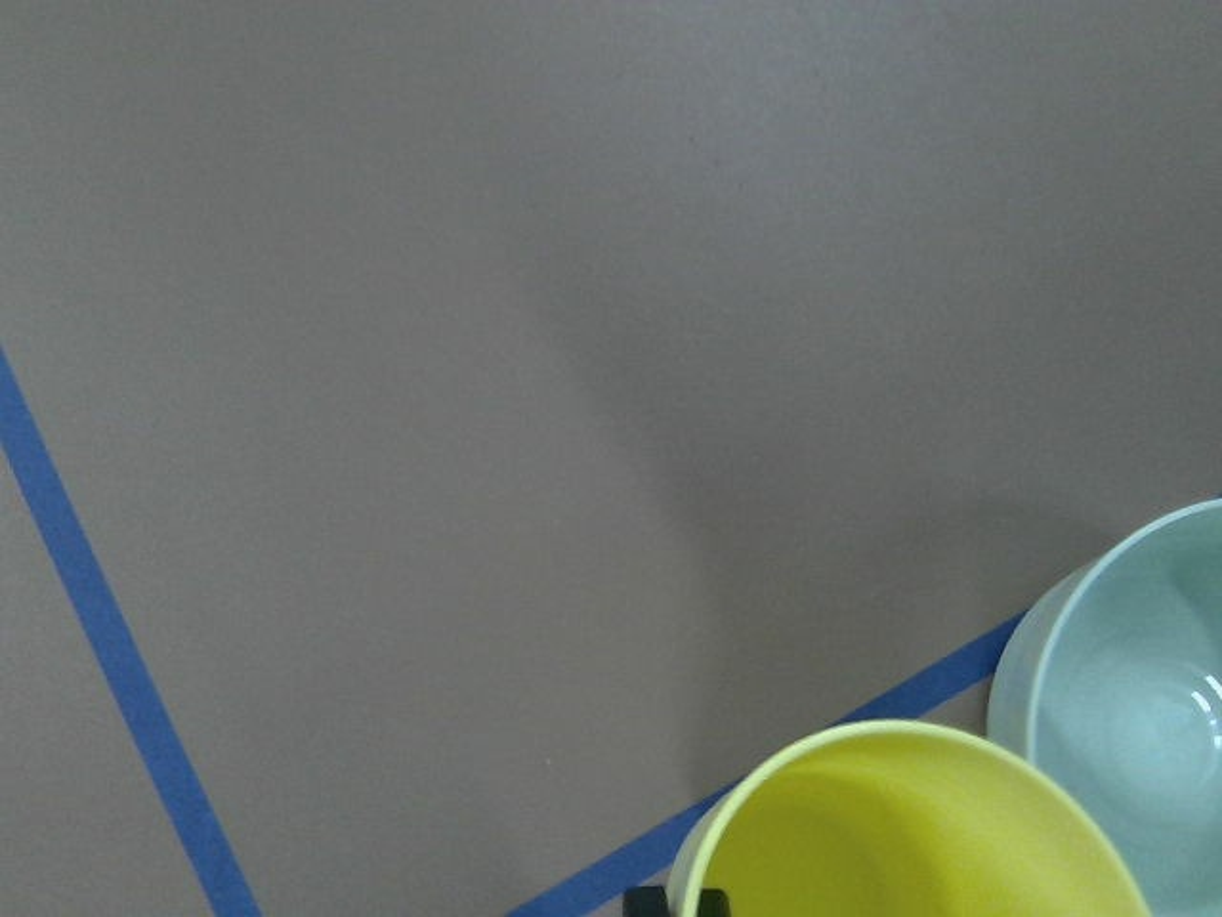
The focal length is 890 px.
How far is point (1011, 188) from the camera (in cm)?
25.9
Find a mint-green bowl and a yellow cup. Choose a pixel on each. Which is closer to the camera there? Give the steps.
Mint-green bowl: at (1104, 696), depth ≈ 23.4 cm
Yellow cup: at (884, 816), depth ≈ 21.0 cm
Compare the depths: 21.0 < 23.4
Closer to the camera: yellow cup
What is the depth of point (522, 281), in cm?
25.0
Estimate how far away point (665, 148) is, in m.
0.258
